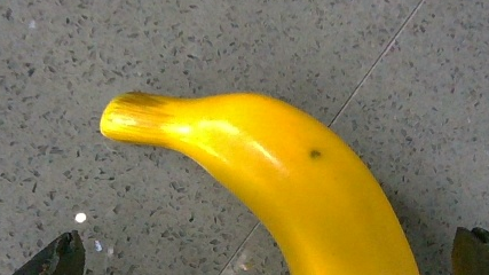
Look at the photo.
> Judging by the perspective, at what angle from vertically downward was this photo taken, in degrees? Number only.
19
